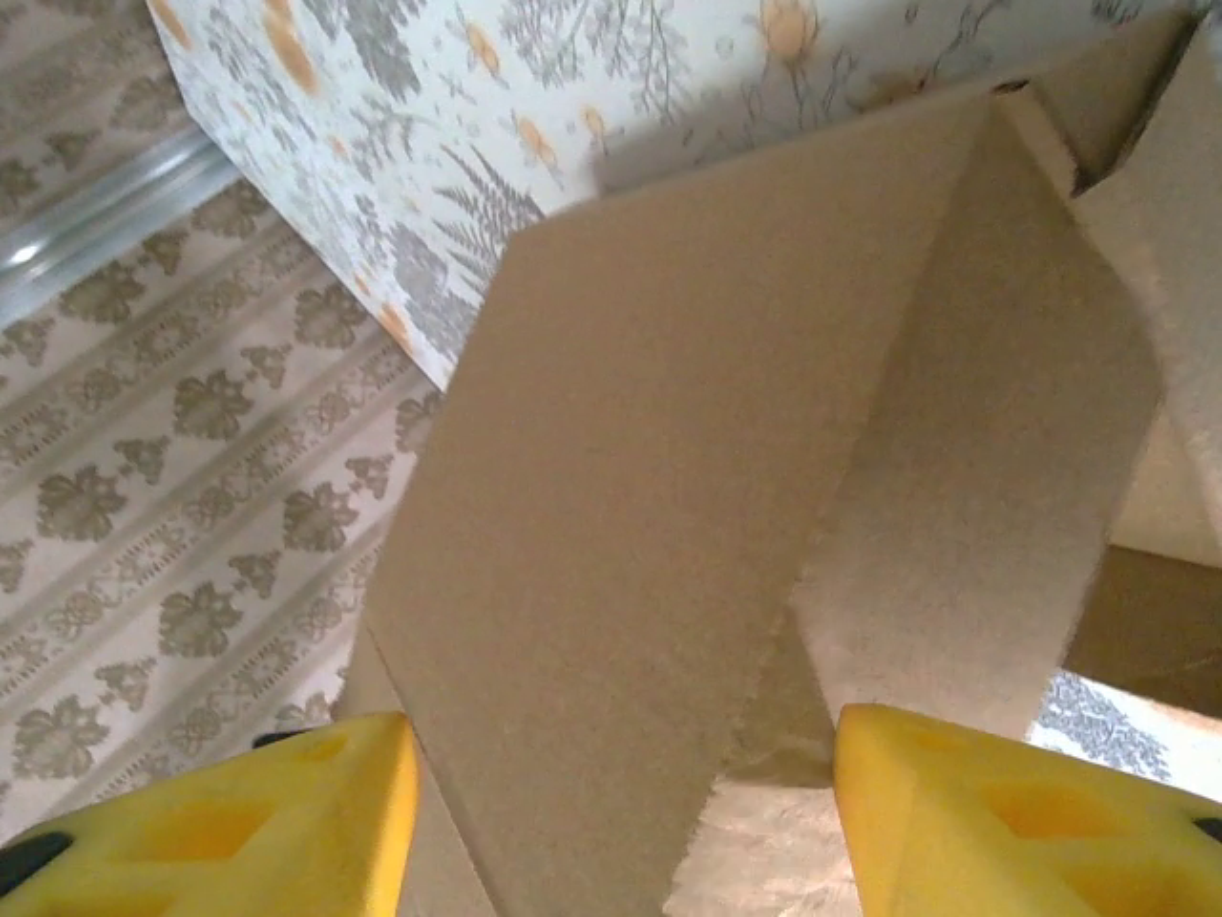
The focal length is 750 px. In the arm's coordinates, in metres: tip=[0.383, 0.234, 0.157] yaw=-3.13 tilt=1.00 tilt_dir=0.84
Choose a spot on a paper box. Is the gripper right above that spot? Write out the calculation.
Paper box: pixel (854, 358)
Where the gripper would land: (693, 670)
Offset right in the image: about -0.011 m (measured in the arm's xy plane; from this camera angle, the point appears right of the landing spot)
Offset up in the image: about 0.017 m
Image right, in the arm's axes = (cos(yaw), sin(yaw)) = (cos(-3.13), sin(-3.13)) = (-1.000, -0.012)
Image up, in the arm's axes = (-sin(yaw), cos(yaw)) = (0.012, -1.000)
Move = offset right * image right + offset up * image up = -0.011 * (-1.000, -0.012) + 0.017 * (0.012, -1.000) = (0.011, -0.017) m
New position = tip + move = (0.383, 0.234) + (0.011, -0.017) = (0.394, 0.217) m
Distance to move = sqrt(0.011^2 + (-0.017)^2) = 0.02025 m
Lined up (within 0.02 m)? 0.02025 >= 0.02, so no
